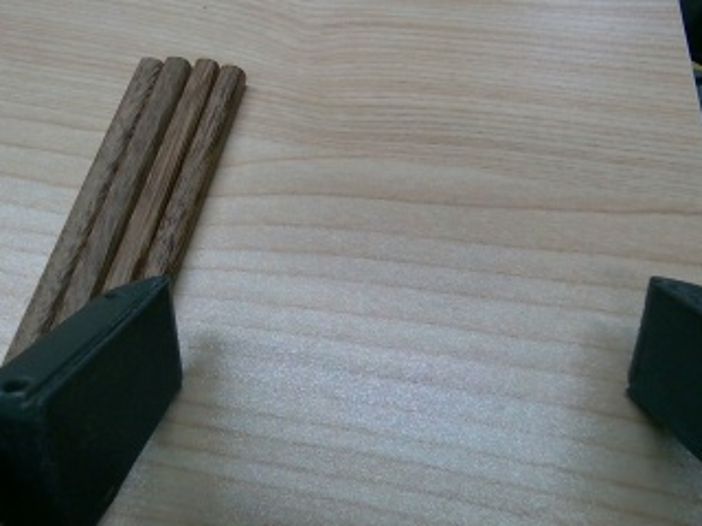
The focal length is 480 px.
| 3D dist the spot at pixel column 275, row 88 to the spot at pixel column 538, row 169 | 7.5 centimeters |
| the spot at pixel column 233, row 456-to-spot at pixel column 165, row 176 depth gap | 2.2 centimeters |
| the spot at pixel column 613, row 84 depth (from camera) | 13.3 centimeters |
| deeper of the spot at pixel column 433, row 386 and the spot at pixel column 494, row 176 | The spot at pixel column 494, row 176 |
